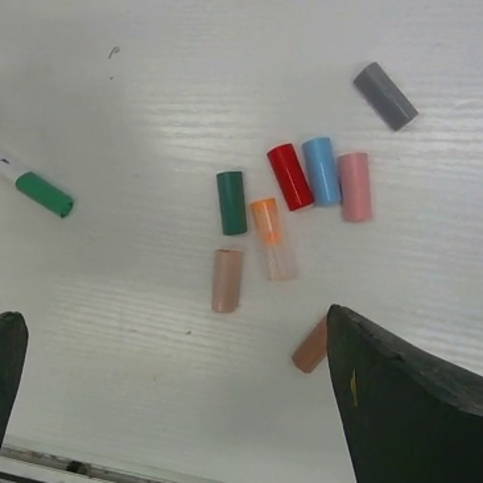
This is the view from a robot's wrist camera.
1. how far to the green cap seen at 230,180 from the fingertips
about 0.116 m
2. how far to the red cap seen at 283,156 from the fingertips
about 0.121 m
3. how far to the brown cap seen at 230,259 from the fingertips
about 0.111 m
